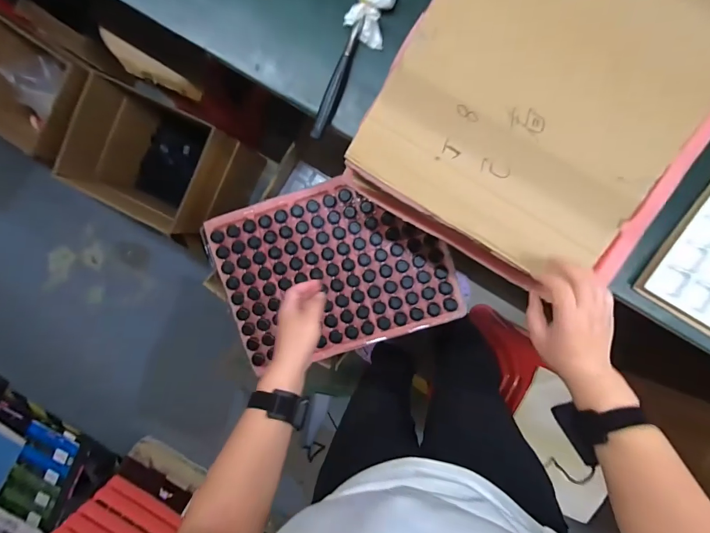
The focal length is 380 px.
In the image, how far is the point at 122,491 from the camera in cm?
127.5

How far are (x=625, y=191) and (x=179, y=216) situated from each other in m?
0.923

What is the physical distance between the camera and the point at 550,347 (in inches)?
16.80

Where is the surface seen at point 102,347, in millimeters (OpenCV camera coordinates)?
(-967, 311, 1444)

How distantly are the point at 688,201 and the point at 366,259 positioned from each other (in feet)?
1.798

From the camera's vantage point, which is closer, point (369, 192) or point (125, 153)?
point (369, 192)

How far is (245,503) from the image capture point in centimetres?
40.8

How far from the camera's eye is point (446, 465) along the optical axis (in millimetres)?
488

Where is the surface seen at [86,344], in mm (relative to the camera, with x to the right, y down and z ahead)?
(-1014, 293, 1423)

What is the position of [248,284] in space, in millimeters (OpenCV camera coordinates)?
(-242, 42, 854)

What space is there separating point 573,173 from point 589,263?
4.57 inches

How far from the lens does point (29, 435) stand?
1.306 meters

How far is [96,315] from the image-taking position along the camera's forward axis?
1407mm

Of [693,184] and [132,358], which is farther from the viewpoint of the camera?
[132,358]

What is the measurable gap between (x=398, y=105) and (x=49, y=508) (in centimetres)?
175.9

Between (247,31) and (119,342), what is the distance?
1.332 m

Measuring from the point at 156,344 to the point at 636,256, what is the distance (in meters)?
1.615

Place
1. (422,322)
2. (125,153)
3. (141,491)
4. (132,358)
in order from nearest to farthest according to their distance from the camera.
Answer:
(422,322)
(125,153)
(141,491)
(132,358)

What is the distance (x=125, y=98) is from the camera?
1.042 m

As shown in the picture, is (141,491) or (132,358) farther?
(132,358)

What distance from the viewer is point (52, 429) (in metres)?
1.314

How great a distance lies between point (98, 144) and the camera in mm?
1038

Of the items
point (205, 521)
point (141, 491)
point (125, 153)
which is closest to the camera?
point (205, 521)
